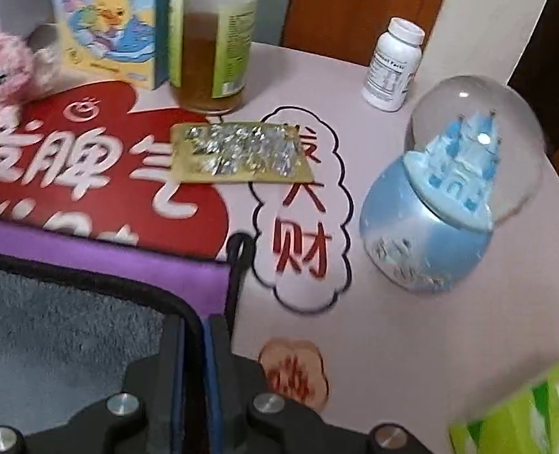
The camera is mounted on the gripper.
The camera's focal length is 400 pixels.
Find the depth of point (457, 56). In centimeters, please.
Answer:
approx. 49.0 cm
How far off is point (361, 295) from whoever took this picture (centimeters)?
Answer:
approx. 27.9 cm
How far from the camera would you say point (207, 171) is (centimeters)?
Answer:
approx. 30.7 cm
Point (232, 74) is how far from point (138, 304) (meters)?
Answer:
approx. 0.235 m
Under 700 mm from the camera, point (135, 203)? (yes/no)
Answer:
yes
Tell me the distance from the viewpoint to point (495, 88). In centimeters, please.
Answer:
approx. 21.0 cm
